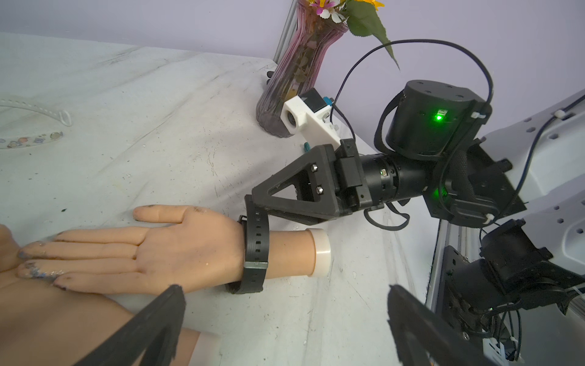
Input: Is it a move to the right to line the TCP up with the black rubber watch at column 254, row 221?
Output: no
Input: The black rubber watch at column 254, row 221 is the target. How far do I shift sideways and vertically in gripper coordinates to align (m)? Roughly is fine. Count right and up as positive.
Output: [-0.03, -0.03]
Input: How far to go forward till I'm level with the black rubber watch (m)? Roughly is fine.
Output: 0.09
